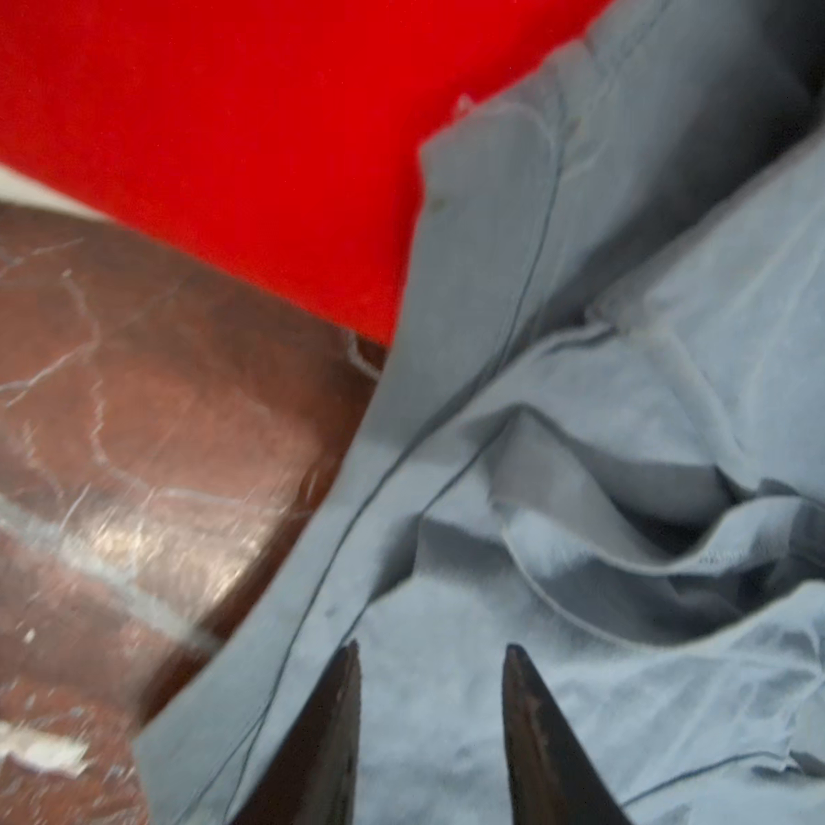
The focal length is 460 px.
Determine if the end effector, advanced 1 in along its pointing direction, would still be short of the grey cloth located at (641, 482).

yes

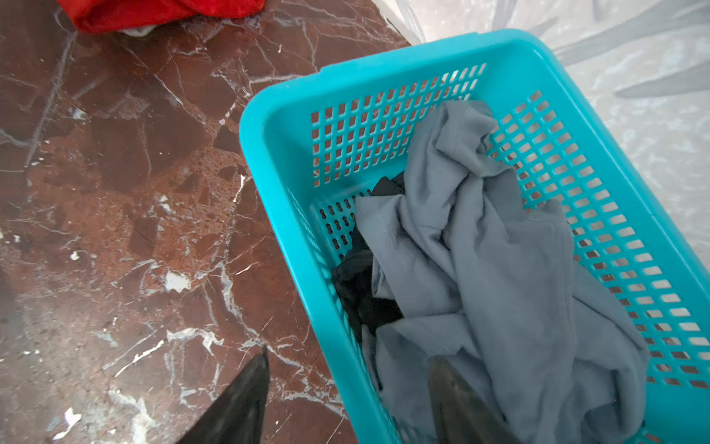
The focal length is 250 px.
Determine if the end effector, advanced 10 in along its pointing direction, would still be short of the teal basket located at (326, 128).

no

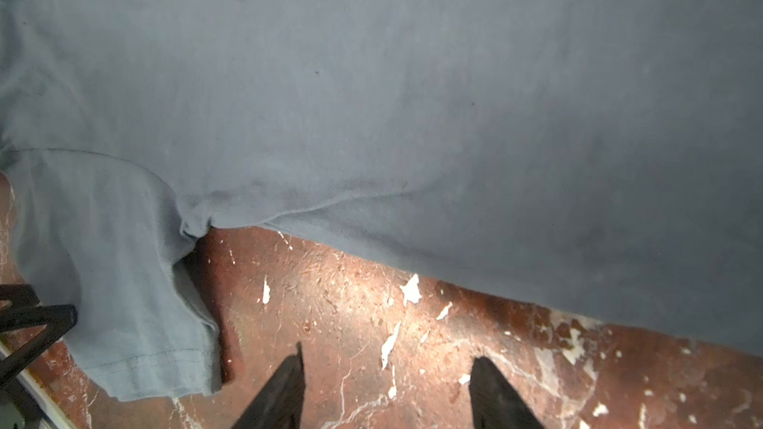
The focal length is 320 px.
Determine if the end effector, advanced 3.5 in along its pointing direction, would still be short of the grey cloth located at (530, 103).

no

